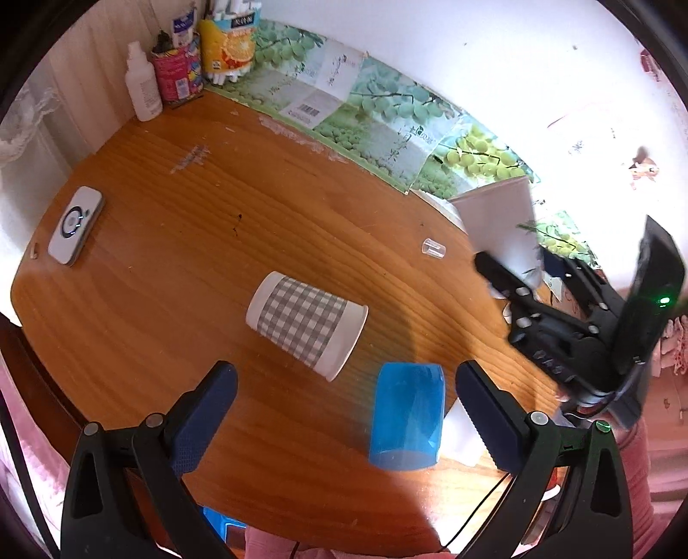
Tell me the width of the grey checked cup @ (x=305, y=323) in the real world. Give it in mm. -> 57 millimetres.
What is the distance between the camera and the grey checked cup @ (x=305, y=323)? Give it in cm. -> 19.4 centimetres.
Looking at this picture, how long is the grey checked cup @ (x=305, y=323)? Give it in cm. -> 8.7 centimetres.
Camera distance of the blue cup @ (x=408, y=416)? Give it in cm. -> 20.7 centimetres.
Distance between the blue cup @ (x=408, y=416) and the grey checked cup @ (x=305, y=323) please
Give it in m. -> 0.121 metres.
